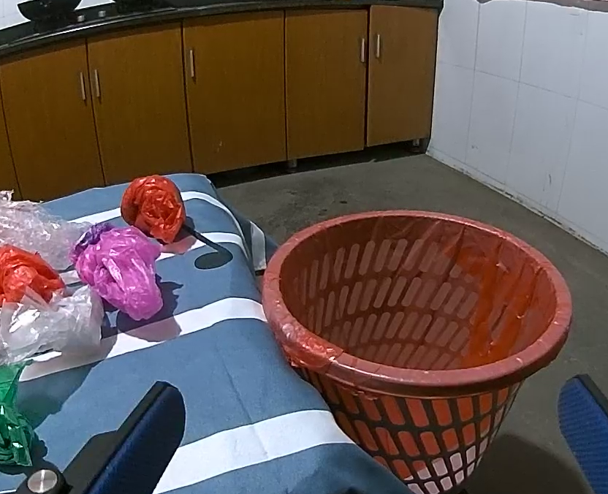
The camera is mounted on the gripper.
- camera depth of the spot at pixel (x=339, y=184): 1.9 m
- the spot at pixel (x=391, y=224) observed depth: 0.5 m
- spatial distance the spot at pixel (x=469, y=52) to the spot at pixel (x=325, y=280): 1.7 m
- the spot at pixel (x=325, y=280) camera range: 0.5 m
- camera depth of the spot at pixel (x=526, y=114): 1.5 m
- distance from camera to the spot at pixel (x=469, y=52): 1.7 m
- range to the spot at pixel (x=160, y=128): 1.7 m
